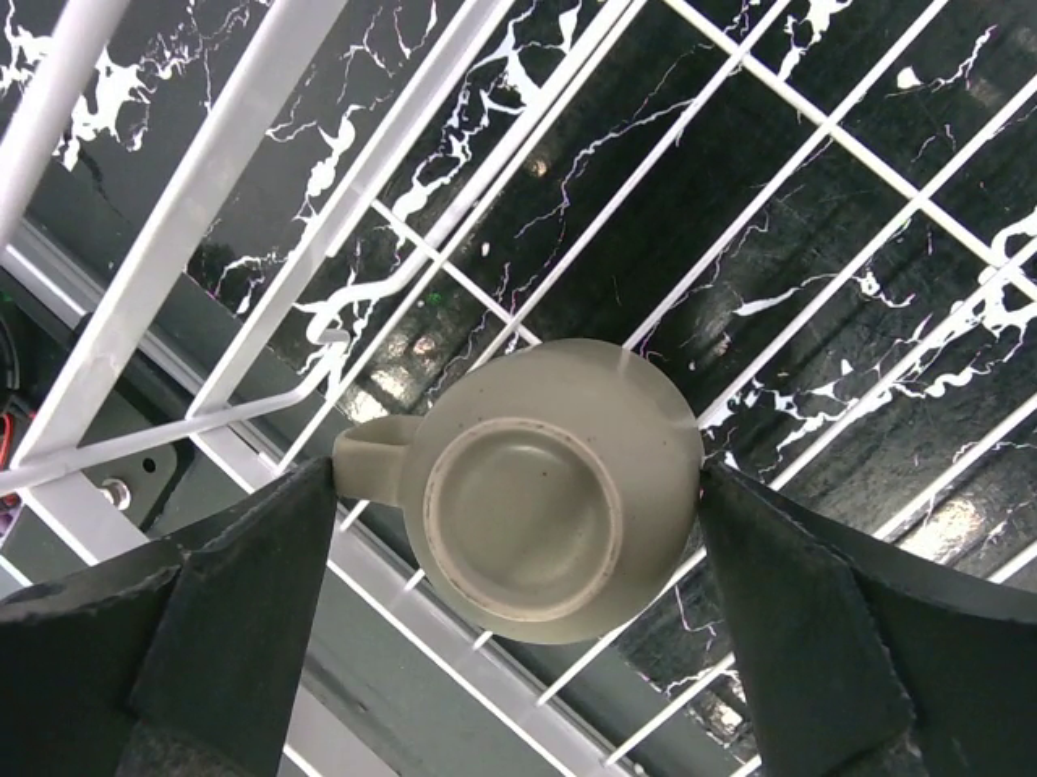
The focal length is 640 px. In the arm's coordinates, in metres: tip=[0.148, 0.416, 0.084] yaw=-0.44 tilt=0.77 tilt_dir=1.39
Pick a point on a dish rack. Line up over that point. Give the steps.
Dish rack: at (49, 462)
Going straight down, the gripper lands at: (517, 477)
Offset right in the picture ≈ -0.096 m
Offset up in the picture ≈ 0.008 m
Picture right, in the arm's axes = (cos(yaw), sin(yaw)) = (cos(-0.44), sin(-0.44)) = (0.905, -0.426)
Picture up, in the arm's axes = (-sin(yaw), cos(yaw)) = (0.426, 0.905)
Move = offset right × picture right + offset up × picture up = -0.096 × (0.905, -0.426) + 0.008 × (0.426, 0.905) = (-0.083, 0.048) m
Target = tip + move = (0.148, 0.416) + (-0.083, 0.048) = (0.065, 0.464) m
Length of the move = √((-0.083)² + 0.048²) = 0.096 m
Lined up to begin with (within 0.02 m)? 0.096 ≥ 0.02, so no
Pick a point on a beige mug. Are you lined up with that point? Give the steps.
Beige mug: at (545, 481)
Going straight down, the gripper lands at: (517, 477)
Offset right in the picture ≈ 0.012 m
Offset up in the picture ≈ 0.007 m
Picture right, in the arm's axes = (cos(yaw), sin(yaw)) = (cos(-0.44), sin(-0.44)) = (0.905, -0.426)
Picture up, in the arm's axes = (-sin(yaw), cos(yaw)) = (0.426, 0.905)
Move = offset right × picture right + offset up × picture up = 0.012 × (0.905, -0.426) + 0.007 × (0.426, 0.905) = (0.014, 0.001) m
Target = tip + move = (0.148, 0.416) + (0.014, 0.001) = (0.162, 0.417) m
Length of the move = √(0.014² + 0.001²) = 0.014 m
Lined up (within 0.02 m)? 0.014 < 0.02, so yes
